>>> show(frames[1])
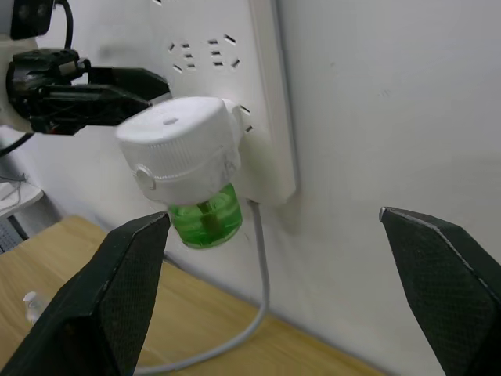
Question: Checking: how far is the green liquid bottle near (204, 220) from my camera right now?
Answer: Somewhere near 17.8 cm.

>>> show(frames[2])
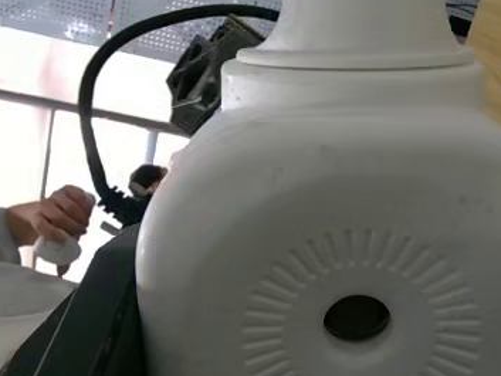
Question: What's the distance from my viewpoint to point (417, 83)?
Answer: It's 6.4 cm away.

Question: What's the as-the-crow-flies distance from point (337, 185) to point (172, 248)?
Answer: Estimated: 2.0 cm.

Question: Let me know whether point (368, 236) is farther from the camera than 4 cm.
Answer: Yes

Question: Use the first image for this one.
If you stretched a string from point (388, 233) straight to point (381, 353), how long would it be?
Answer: Straight line: 24.1 cm.

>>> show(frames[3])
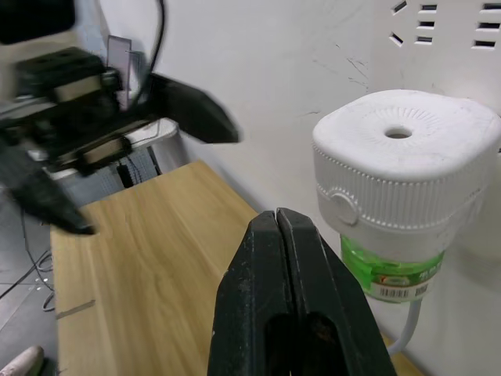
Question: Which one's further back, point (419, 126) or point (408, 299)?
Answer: Looks like point (408, 299).

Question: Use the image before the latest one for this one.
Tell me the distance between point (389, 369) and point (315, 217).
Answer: Roughly 2.3 cm in a straight line.

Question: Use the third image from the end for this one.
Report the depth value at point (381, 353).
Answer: I'd say 28.2 cm.

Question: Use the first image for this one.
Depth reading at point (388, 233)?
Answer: Maybe 10.0 cm.

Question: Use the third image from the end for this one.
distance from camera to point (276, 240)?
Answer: 29.4 cm or so.

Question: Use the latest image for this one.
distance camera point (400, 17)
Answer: It's 14.6 cm away.

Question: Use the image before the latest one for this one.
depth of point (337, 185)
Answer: The camera is 6.2 cm from point (337, 185).

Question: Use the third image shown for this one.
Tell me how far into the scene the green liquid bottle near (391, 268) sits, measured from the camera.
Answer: Roughly 13.8 cm from the viewpoint.

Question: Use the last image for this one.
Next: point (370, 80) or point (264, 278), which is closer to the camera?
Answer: Point (264, 278), it seems.

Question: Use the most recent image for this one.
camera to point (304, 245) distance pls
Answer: About 7.4 cm.

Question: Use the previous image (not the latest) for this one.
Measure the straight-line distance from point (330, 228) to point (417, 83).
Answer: 2.0 cm

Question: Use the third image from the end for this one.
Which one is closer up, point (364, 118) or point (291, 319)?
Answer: The closer one is point (364, 118).

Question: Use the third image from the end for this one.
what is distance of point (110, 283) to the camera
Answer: Roughly 6.3 cm from the viewpoint.

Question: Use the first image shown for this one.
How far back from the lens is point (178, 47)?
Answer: The camera is 20.4 cm from point (178, 47).

